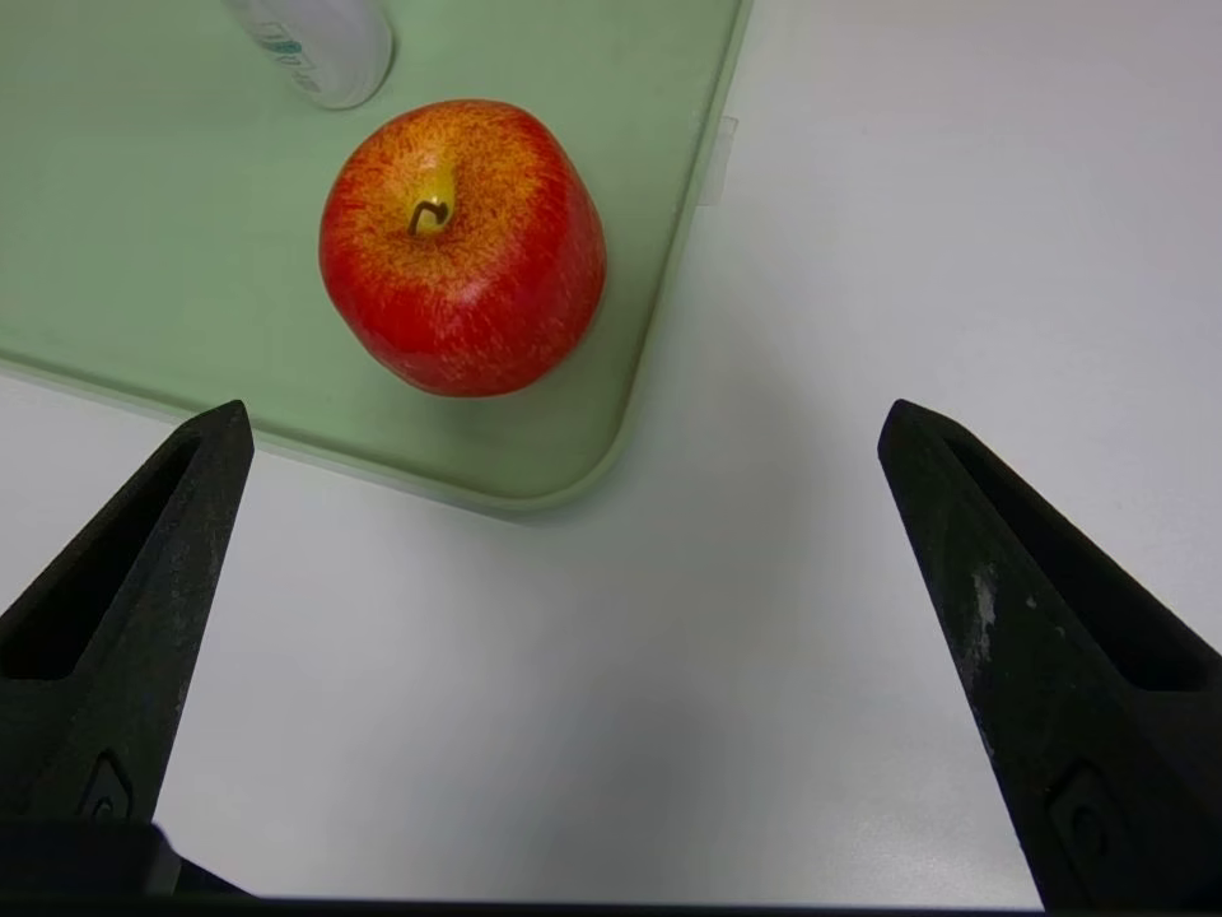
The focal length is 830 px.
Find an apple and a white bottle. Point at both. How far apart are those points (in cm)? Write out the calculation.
Apple: at (460, 218), depth ≈ 20.7 cm
White bottle: at (340, 49), depth ≈ 28.4 cm
Gap across the image ≈ 9.3 cm
Depth gap = 28.4 - 20.7 = 7.7 cm
Total distance = √(gap across the image² + depth gap²) = √(9.3² + 7.7²) = 12.1 cm
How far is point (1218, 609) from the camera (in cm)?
19.8
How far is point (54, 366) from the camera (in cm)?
33.7
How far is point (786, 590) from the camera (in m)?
0.231
